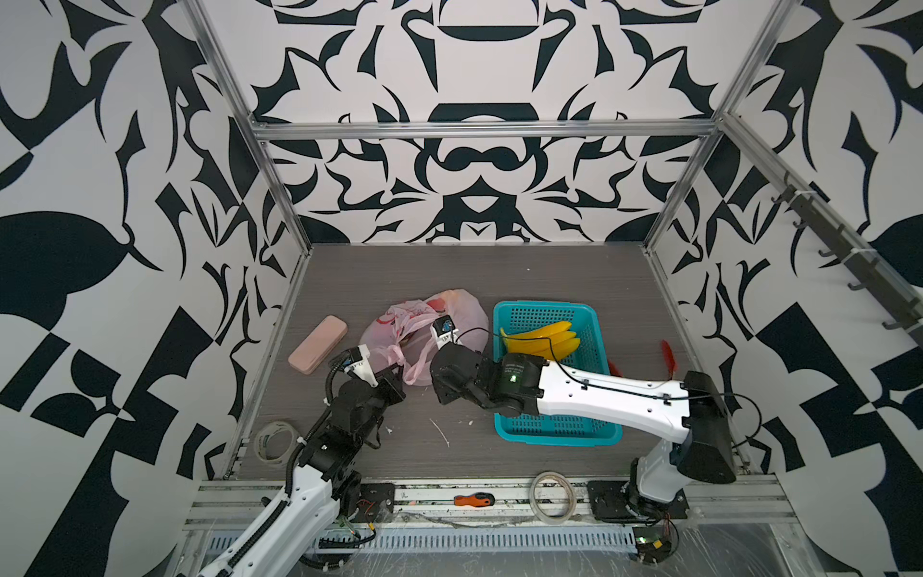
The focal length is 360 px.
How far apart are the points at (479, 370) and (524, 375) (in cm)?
6.9
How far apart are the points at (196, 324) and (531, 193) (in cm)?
93.7
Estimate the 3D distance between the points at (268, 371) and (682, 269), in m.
1.25
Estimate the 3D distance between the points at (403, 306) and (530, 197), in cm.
52.5
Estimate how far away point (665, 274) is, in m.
1.23
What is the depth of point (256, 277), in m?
1.01
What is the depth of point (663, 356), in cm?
97.6
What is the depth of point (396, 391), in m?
0.72
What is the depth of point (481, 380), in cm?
53.5
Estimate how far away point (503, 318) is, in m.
0.96
